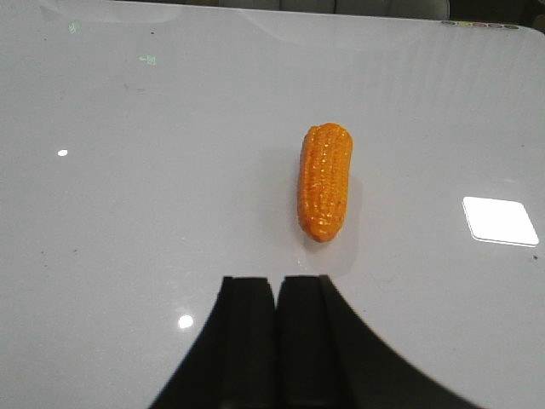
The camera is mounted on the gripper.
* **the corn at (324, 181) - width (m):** 0.040
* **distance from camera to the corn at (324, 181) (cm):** 33.0
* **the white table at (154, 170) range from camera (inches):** 15.4
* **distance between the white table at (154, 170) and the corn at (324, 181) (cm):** 16.2
